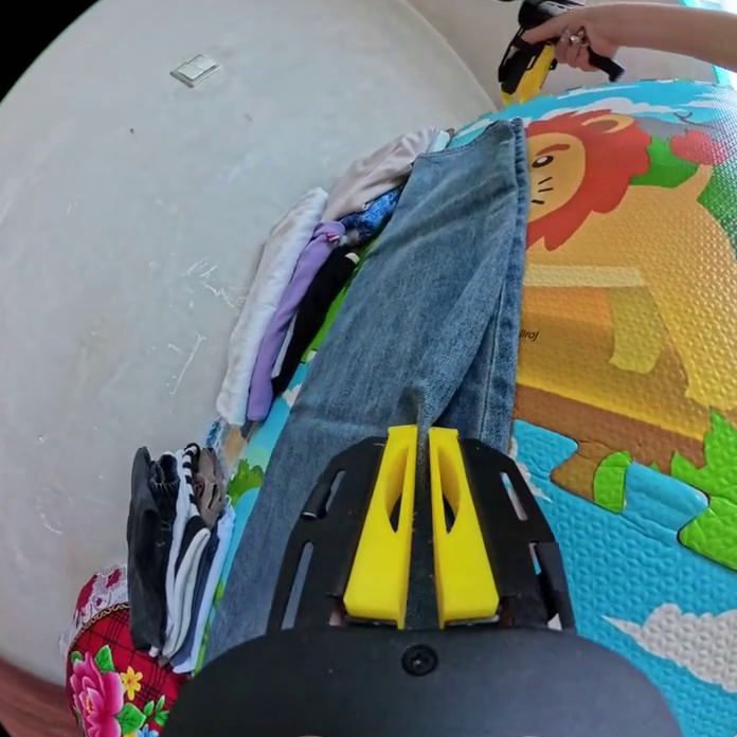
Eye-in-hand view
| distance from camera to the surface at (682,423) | 11.1cm |
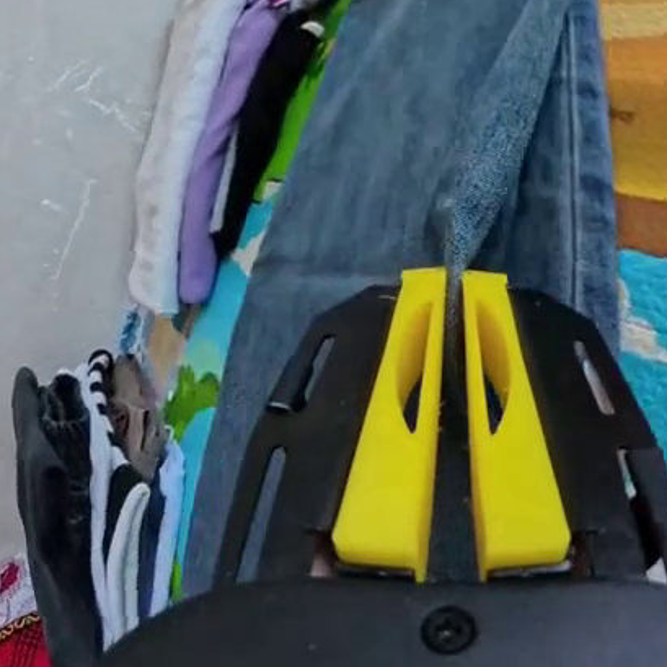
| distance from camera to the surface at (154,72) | 80.1cm |
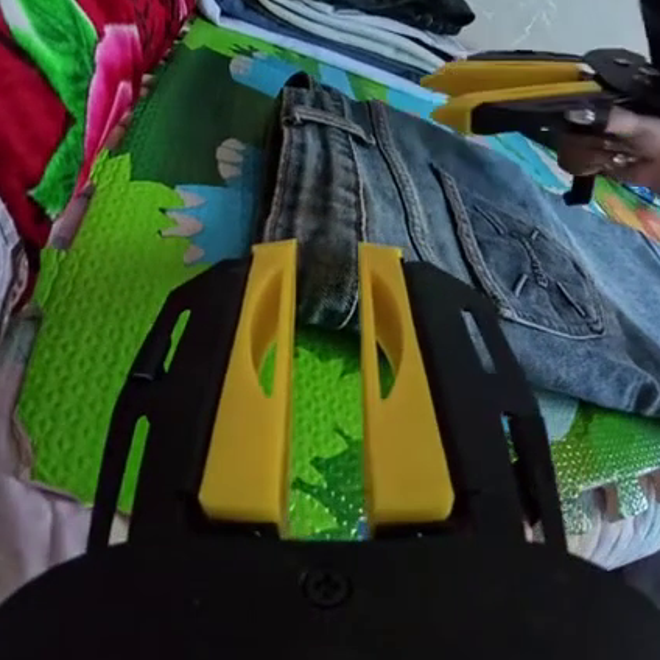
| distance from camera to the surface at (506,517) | 6.5cm |
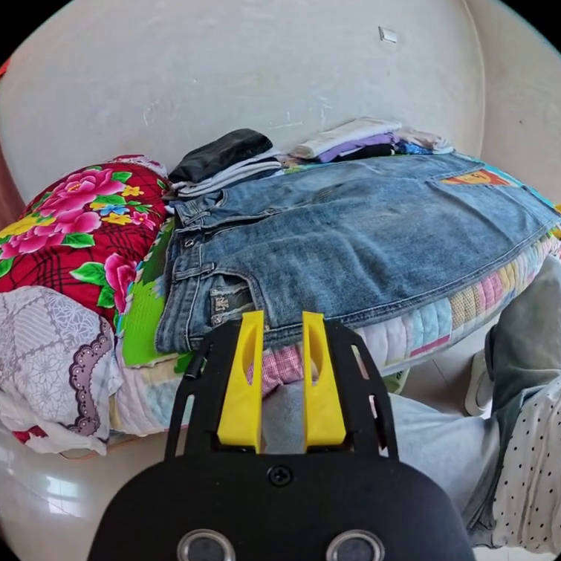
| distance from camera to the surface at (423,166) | 66.8cm |
